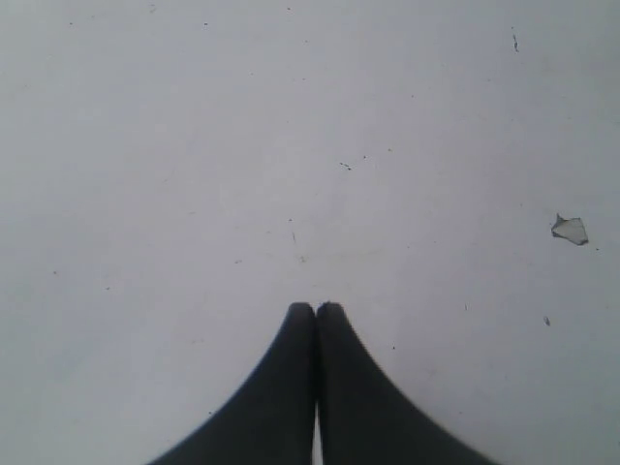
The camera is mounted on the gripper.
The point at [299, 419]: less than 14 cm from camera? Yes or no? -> yes
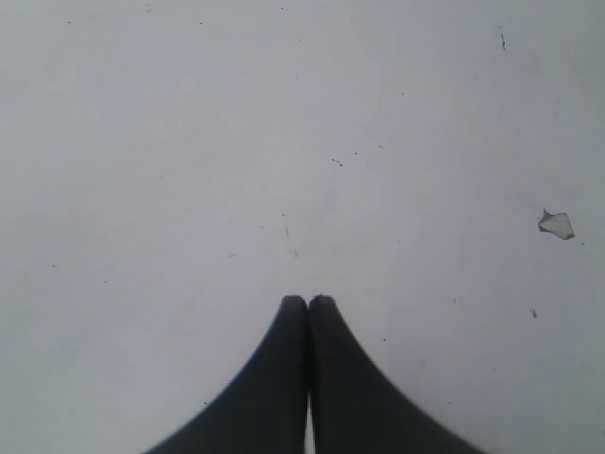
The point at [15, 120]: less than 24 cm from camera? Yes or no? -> no
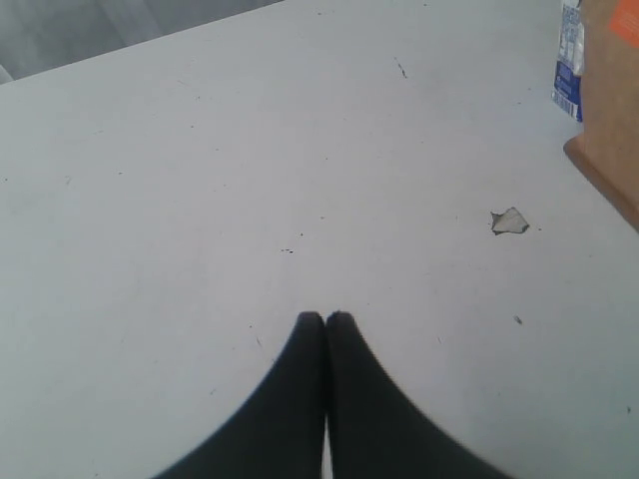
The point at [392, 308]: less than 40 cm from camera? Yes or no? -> yes
